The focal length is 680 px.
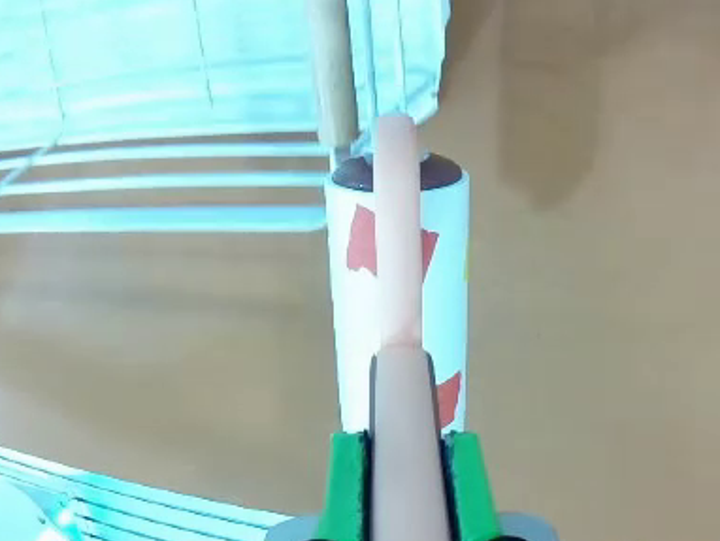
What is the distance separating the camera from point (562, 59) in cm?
31.7

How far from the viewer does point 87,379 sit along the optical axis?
50.8 cm

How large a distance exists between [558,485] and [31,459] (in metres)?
0.61

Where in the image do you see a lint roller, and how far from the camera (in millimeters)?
(400, 289), 158 millimeters

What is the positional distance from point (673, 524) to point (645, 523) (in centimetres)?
1.9

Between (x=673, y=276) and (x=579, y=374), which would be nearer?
(x=673, y=276)

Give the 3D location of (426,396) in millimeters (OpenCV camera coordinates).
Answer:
(15, 28, 148)

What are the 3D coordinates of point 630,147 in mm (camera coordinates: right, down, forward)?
(134, -63, 320)

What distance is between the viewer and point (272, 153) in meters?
0.38

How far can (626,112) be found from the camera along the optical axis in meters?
0.31

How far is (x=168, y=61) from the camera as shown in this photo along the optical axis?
0.39 meters

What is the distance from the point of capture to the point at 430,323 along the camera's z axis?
18.0 cm

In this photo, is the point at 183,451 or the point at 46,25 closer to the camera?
the point at 46,25

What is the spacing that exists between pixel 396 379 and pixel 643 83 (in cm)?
23.4

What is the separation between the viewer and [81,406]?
0.52 meters

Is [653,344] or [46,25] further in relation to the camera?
[46,25]

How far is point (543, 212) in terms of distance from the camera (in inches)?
13.63

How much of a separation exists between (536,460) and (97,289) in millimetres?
324
